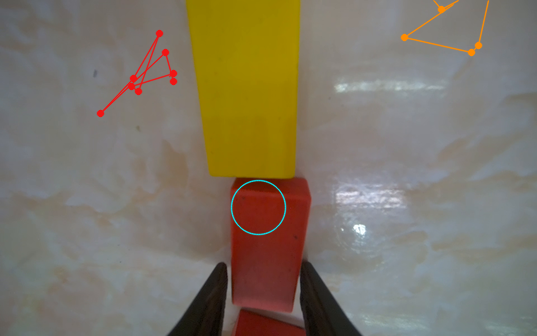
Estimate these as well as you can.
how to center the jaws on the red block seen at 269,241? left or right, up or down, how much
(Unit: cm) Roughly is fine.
right 0 centimeters, up 3 centimeters

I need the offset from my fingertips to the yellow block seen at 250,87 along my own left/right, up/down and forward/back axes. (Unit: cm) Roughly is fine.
left 0 centimeters, up 8 centimeters, back 0 centimeters

